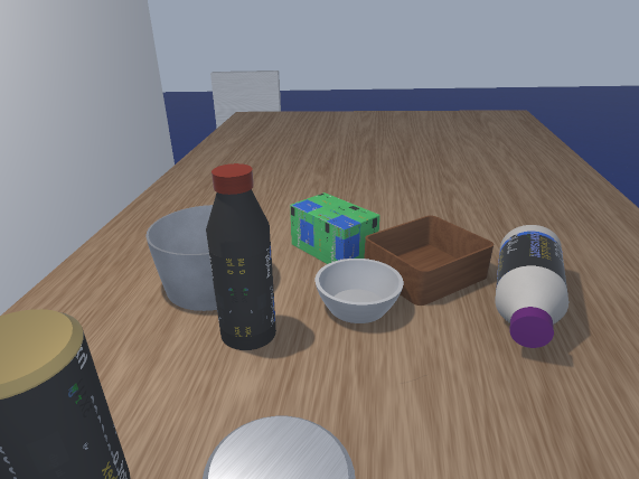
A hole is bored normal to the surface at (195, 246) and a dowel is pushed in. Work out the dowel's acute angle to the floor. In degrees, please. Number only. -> 8
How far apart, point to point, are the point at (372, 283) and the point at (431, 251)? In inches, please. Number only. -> 4.3
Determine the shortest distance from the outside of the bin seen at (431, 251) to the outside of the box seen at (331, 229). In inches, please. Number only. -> 0.2
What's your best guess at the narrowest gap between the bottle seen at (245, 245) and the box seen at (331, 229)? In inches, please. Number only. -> 4.3
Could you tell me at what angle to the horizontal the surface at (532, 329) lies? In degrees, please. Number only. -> 90
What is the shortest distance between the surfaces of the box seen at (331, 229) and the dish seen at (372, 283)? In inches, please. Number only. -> 0.8
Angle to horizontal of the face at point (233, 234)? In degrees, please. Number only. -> 68
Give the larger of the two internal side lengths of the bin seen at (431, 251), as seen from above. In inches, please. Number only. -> 3.7
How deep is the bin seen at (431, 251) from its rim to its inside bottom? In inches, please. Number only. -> 1.4
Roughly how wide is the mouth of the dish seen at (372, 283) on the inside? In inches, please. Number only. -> 2.9
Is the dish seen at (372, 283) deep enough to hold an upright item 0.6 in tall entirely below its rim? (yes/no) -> yes
